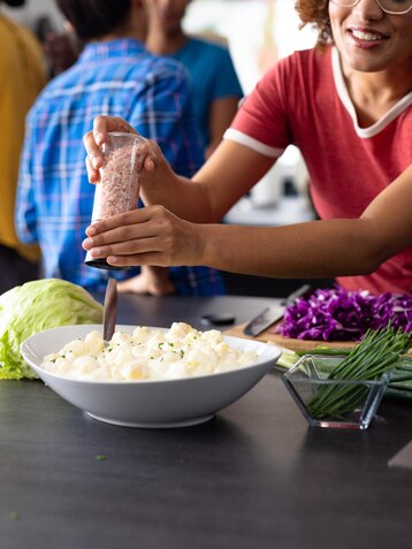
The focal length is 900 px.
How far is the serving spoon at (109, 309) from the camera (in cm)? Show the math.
Edge pixels: (112, 277), (108, 342)
Actual size across the line of sight ≈ 10.8 cm
Size in the image = √((112 - 108)² + (342 - 277)²) = 65 px
Distance from the camera = focal length × actual size / size in the image = 900 × 10.8 / 65 = 149.5 cm
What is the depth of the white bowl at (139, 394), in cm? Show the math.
Edge pixels: (21, 349), (270, 372)
Actual size across the line of sight ≈ 34.3 cm
Size in the image = √((270 - 21)² + (372 - 349)²) = 250 px
Distance from the camera = focal length × actual size / size in the image = 900 × 34.3 / 250 = 123.5 cm
